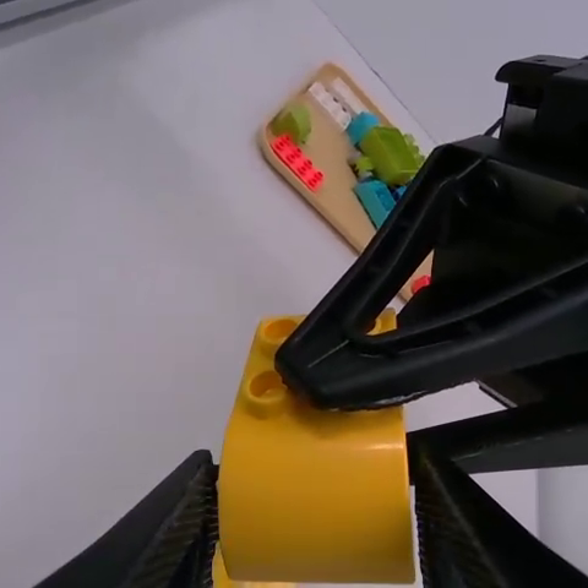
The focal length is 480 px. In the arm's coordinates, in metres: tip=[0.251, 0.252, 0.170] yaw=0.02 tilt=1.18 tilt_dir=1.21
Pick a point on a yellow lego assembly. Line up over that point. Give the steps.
Yellow lego assembly: at (316, 522)
Going straight down, the gripper lands at: (317, 475)
Gap right in the picture ≈ -0.010 m
Gap up in the picture ≈ -0.011 m
Picture right, in the arm's axes = (cos(yaw), sin(yaw)) = (cos(0.02), sin(0.02)) = (1.000, 0.020)
Picture up, in the arm's axes = (-sin(yaw), cos(yaw)) = (-0.020, 1.000)
Move = gap right × picture right + gap up × picture up = -0.010 × (1.000, 0.020) + (-0.011) × (-0.020, 1.000) = (-0.010, -0.011) m
New position = tip + move = (0.251, 0.252) + (-0.010, -0.011) = (0.241, 0.241) m
Distance to move = √((-0.010)² + (-0.011)²) = 0.015 m
Lined up before moving (within 0.02 m)? 0.015 < 0.02, so yes
